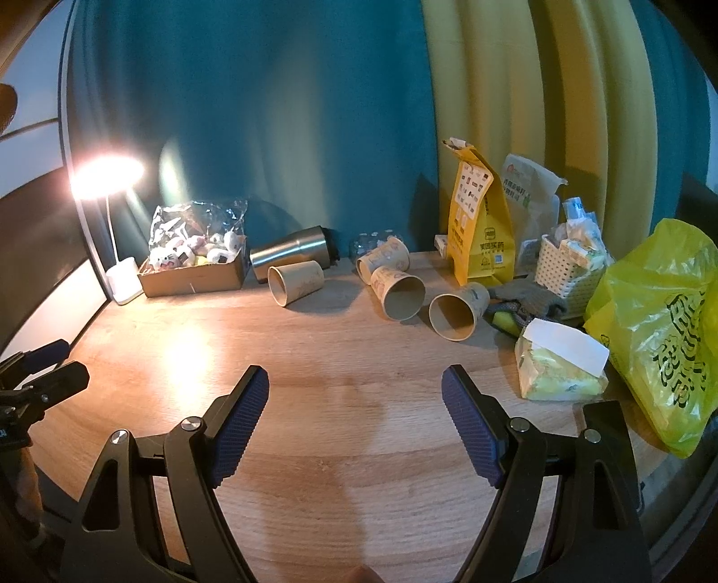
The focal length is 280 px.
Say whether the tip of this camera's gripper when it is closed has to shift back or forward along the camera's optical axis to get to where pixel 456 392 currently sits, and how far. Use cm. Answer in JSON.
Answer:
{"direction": "back", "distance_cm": 3.0}

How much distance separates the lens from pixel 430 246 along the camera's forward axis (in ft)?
2.131

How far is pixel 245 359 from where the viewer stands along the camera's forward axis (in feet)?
1.224

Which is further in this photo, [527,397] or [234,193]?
[234,193]

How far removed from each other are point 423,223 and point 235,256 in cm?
42.6

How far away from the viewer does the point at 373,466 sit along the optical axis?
24.1 cm

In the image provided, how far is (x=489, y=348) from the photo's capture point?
1.193 ft

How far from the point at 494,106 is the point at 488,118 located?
3.2cm

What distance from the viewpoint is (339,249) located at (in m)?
0.611

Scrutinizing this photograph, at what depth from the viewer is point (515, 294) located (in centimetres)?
36.6

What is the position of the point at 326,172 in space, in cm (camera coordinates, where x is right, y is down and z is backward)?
(-5.9, -25.0, -52.7)

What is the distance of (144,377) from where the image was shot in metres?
0.327

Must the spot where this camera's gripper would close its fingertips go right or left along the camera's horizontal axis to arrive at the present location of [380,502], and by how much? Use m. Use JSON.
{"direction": "right", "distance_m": 0.022}

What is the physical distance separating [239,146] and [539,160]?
0.665 meters

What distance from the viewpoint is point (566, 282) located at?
0.338 metres

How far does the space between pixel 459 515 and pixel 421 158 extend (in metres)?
0.611

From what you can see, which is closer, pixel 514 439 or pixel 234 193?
pixel 514 439

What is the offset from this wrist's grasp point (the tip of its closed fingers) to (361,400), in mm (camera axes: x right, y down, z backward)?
(5, 90, -184)

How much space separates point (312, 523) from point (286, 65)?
0.689 m

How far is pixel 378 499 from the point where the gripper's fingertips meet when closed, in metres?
0.180

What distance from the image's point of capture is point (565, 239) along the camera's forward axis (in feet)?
1.117

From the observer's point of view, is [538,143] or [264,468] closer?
[264,468]

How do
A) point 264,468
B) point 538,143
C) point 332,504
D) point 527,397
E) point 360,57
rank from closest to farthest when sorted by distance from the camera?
point 332,504, point 264,468, point 527,397, point 360,57, point 538,143

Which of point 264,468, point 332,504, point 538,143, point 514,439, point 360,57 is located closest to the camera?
point 514,439

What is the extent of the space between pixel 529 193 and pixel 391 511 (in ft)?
1.714

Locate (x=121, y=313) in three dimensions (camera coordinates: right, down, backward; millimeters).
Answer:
(-537, 44, -464)

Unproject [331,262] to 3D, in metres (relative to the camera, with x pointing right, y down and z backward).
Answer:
(-0.049, -0.066, -0.565)
